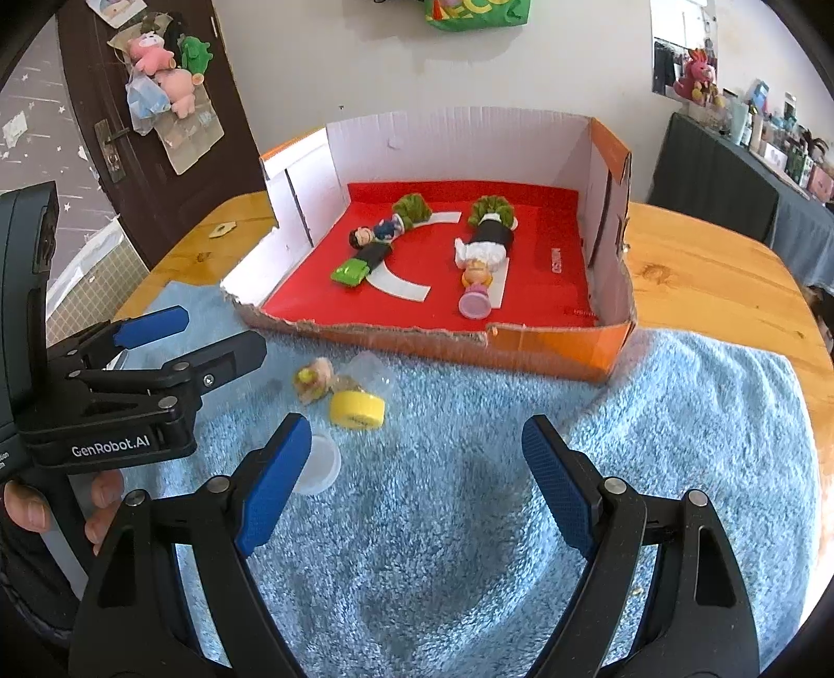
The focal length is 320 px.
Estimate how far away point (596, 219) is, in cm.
21.7
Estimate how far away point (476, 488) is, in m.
0.144
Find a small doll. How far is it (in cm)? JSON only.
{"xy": [314, 379], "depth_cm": 18.0}
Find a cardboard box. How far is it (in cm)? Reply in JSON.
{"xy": [534, 152], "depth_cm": 25.3}
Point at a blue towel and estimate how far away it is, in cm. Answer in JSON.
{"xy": [432, 564], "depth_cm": 12.2}
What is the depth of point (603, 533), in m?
0.054
